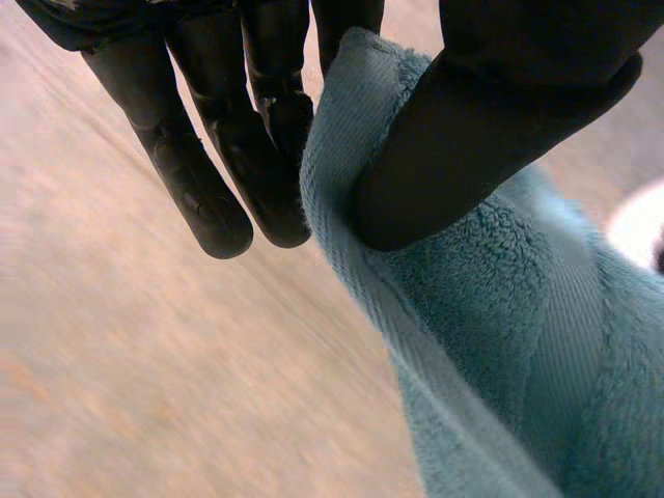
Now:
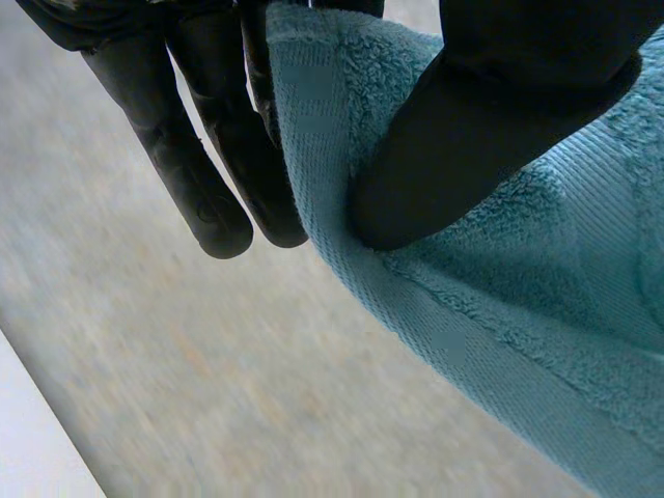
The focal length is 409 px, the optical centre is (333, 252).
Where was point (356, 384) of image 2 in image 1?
[210, 383]
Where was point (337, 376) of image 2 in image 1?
[190, 378]
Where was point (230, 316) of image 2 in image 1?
[67, 330]
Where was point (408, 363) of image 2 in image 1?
[262, 356]
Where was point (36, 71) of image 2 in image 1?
out of view
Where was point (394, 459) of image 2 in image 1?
[252, 450]
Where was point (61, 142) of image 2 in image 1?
out of view
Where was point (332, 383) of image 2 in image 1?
[185, 386]
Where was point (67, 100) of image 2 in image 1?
out of view
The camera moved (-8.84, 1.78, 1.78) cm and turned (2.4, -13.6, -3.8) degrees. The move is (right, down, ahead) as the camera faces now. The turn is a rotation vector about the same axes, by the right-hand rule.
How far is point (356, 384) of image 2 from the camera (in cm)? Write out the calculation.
Same point in image 1: (210, 383)
Lens distortion: small
Corrected for the turn = (210, 383) rotated by (-2.4, 13.6, 3.8) degrees = (301, 391)
Parallax in x = 301 − 356 = -55 px
Pixels from centre = 301 − 333 = -32 px
Depth = (focal length × move right − pixels from centre × move ahead) / parallax = (409 × (-8.84) − (-32) × 1.78) / (-55) = (-3615.56 − (-56.96)) / (-55) = -3558.6 / (-55) = 64.7 cm
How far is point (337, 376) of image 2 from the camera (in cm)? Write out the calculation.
Same point in image 1: (190, 378)
Lens distortion: small
Corrected for the turn = (190, 378) rotated by (-2.4, 13.6, 3.8) degrees = (283, 383)
Parallax in x = 283 − 337 = -54 px
Pixels from centre = 283 − 333 = -50 px
Depth = (focal length × move right − pixels from centre × move ahead) / parallax = (409 × (-8.84) − (-50) × 1.78) / (-54) = (-3615.56 − (-89)) / (-54) = -3526.56 / (-54) = 65.3 cm
